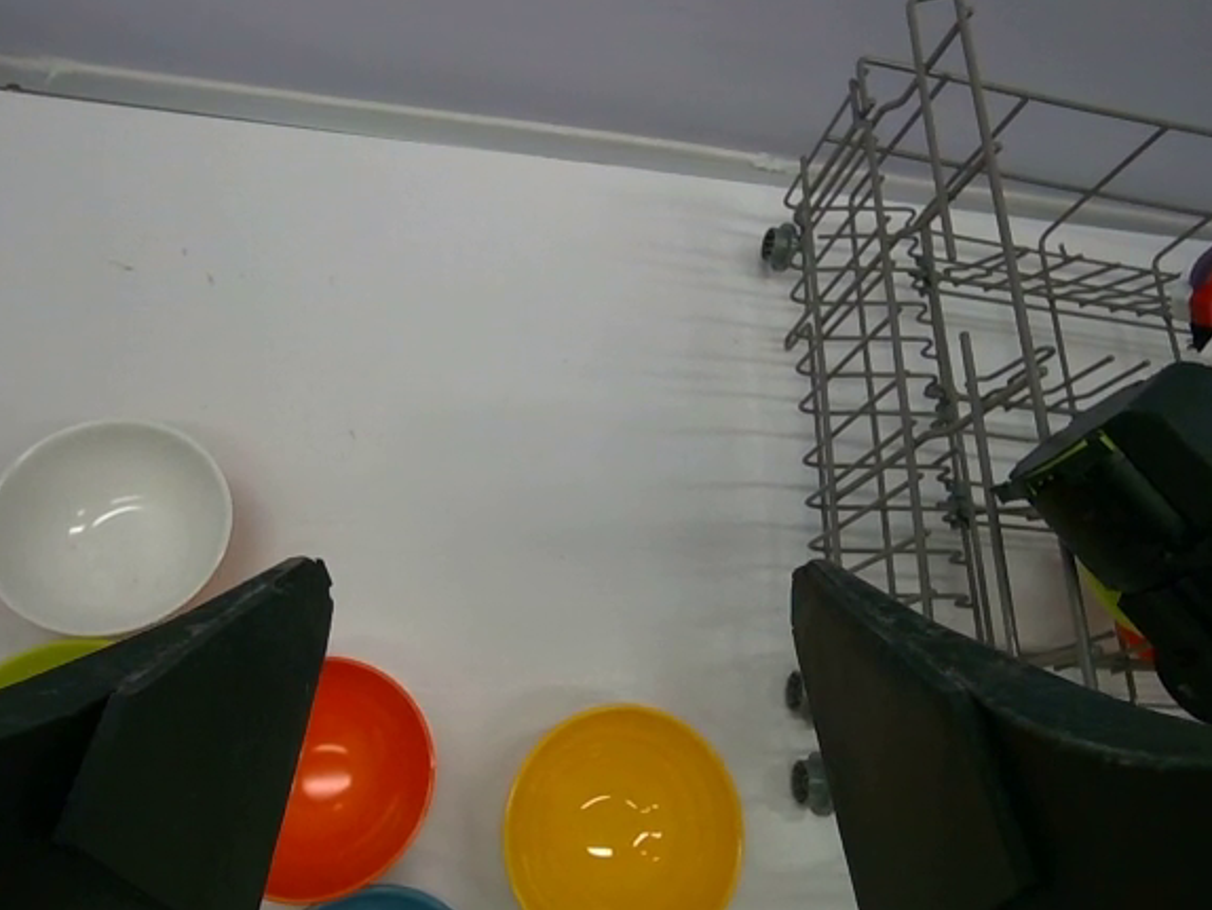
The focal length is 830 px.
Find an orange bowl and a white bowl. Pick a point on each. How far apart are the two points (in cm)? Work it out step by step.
Orange bowl: at (362, 792), depth: about 42.6 cm
White bowl: at (108, 522), depth: about 45.1 cm
Gap in the image plane: about 20.2 cm
Depth gap = 45.1 - 42.6 = 2.5 cm
Total distance = sqrt(gap in the image plane^2 + depth gap^2) = sqrt(20.2^2 + 2.5^2) = 20.4 cm
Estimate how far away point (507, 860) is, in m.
0.403
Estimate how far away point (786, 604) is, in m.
0.533
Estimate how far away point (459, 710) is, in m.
0.468
